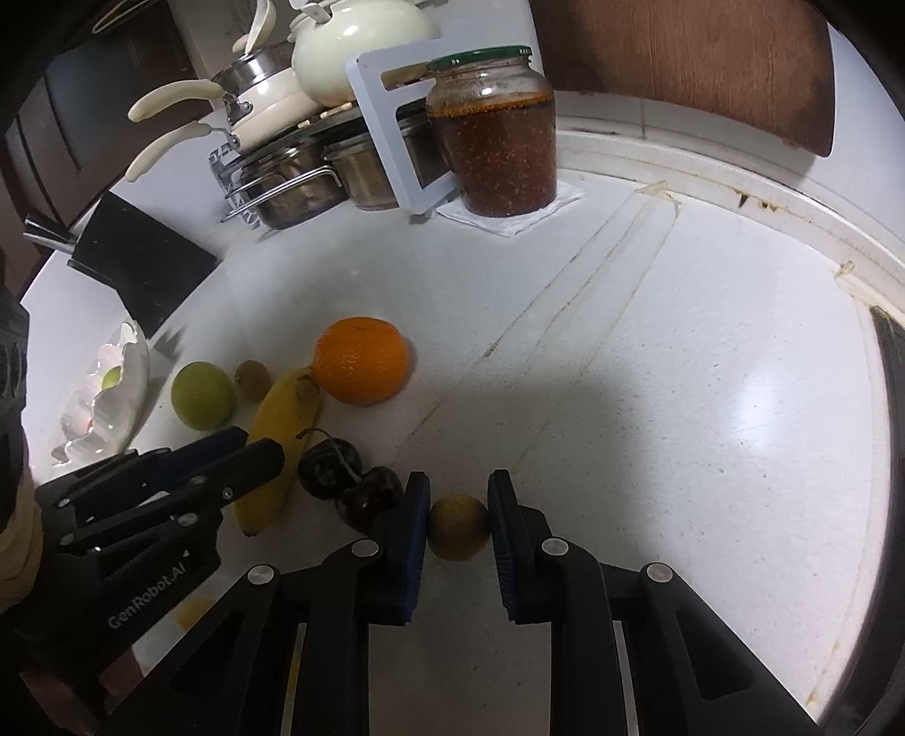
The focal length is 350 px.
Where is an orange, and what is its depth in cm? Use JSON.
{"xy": [362, 361], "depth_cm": 15.6}
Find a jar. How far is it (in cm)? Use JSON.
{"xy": [491, 111], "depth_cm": 18.3}
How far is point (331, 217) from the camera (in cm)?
38.1
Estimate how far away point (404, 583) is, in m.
0.070
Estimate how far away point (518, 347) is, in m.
0.179
